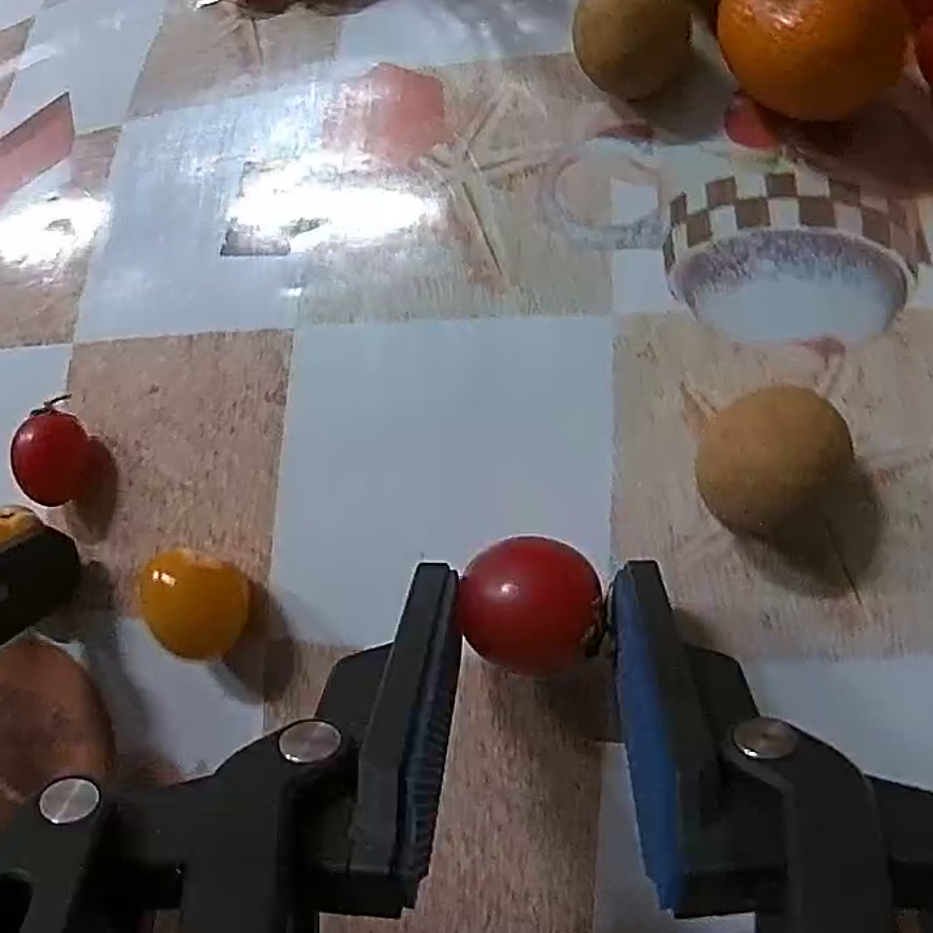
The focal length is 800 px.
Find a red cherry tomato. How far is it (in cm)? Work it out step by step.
Position in the image: (525, 594)
Edge pixels: (529, 536), (529, 674)
Size in the image = 674 − 536 = 138 px
Actual size ≈ 2.1 cm
Distance = focal length × actual size ÷ size in the image = 800 × 2.1 ÷ 138 = 12.2 cm
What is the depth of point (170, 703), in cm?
14.6
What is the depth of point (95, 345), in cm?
17.4
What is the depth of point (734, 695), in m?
0.09
